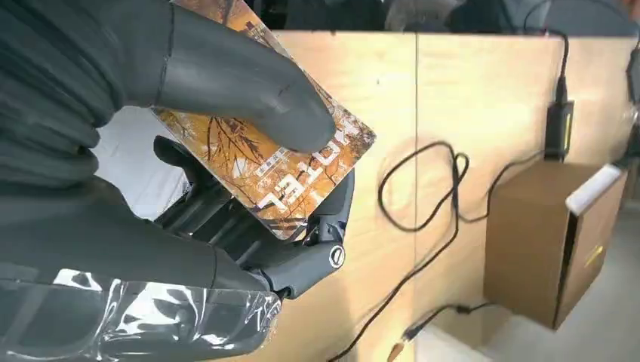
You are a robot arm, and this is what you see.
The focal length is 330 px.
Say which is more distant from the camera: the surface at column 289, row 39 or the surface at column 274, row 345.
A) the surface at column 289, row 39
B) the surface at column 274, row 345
B
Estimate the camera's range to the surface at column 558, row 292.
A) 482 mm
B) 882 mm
A
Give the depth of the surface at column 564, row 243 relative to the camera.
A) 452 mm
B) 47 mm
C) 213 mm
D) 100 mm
A
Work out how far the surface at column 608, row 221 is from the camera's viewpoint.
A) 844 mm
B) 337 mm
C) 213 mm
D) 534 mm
D
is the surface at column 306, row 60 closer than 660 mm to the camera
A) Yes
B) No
A
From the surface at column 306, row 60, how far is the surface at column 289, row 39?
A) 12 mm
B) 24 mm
B
